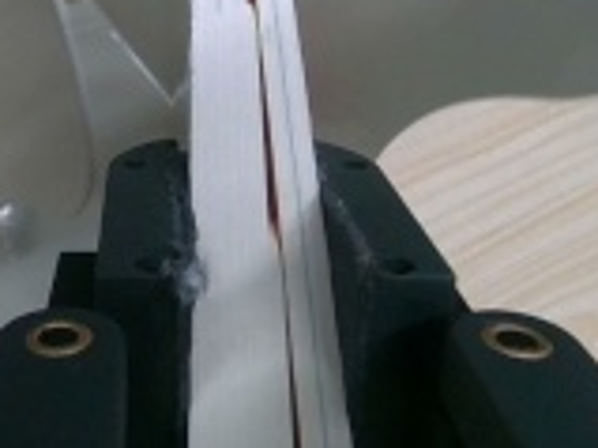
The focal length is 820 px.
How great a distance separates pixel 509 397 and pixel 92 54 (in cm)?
20.3

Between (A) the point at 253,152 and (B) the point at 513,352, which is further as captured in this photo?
(A) the point at 253,152

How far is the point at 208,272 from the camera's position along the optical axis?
8.6cm

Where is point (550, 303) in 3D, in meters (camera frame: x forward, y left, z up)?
(0.259, -0.073, -0.023)

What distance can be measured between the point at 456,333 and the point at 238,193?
0.094 ft

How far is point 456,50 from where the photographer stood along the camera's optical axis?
14.4 cm

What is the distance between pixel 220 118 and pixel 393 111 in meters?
0.07

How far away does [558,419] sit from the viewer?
0.216 feet

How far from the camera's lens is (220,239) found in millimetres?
88

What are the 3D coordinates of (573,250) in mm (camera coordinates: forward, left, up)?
(271, -83, -7)

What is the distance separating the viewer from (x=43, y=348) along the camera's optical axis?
6.9 centimetres

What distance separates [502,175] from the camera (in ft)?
0.90

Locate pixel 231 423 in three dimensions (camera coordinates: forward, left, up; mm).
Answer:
(77, 7, -18)

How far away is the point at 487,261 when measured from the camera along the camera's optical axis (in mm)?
259

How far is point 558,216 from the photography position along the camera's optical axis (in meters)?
0.28

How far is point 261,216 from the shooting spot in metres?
0.09

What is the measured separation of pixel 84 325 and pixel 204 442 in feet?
0.05

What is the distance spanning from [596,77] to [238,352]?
0.249ft
